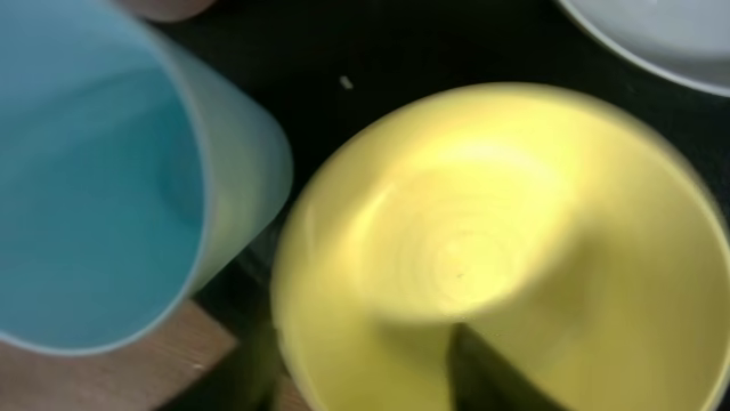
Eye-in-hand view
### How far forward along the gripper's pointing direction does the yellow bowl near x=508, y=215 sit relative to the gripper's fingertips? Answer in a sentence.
The axial distance from the jaws to the yellow bowl near x=508, y=215 is 54 mm.

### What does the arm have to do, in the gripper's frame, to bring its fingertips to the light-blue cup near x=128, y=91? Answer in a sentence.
In the tool frame, the light-blue cup near x=128, y=91 is offset from the fingertips by 71 mm to the left, 56 mm up and 44 mm forward.

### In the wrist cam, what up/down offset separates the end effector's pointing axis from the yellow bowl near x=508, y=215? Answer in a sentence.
In the gripper frame, the vertical correction needed to align with the yellow bowl near x=508, y=215 is 10 mm up.

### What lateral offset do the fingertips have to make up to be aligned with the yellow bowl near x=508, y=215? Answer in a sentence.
The lateral offset of the yellow bowl near x=508, y=215 from the gripper fingertips is 55 mm to the right.

